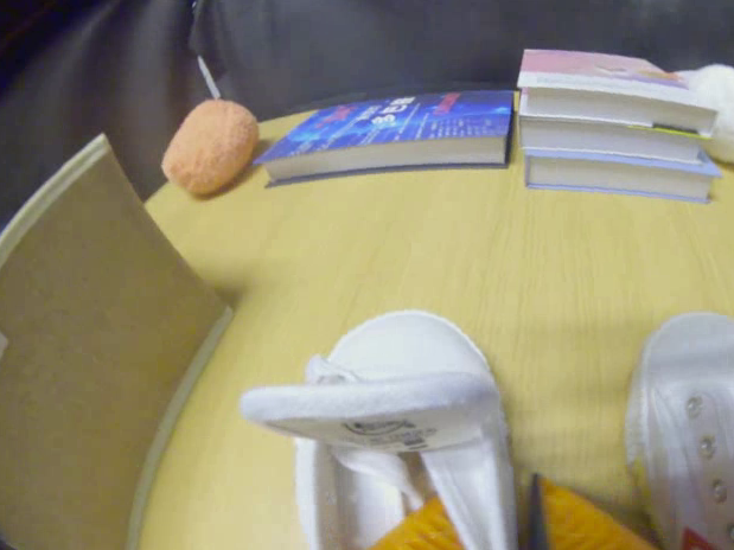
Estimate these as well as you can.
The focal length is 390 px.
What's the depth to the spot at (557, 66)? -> It's roughly 29.7 centimeters from the lens.
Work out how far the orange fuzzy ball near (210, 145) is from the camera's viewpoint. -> Close to 42.8 centimeters.
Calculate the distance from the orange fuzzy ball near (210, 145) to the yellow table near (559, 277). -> The distance is about 42.6 centimeters.
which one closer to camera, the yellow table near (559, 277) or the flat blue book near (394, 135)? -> The yellow table is closer to the camera.
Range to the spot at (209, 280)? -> About 32.7 centimeters from the camera.
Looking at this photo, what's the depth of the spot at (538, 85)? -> The camera is 25.0 centimeters from the spot at (538, 85).
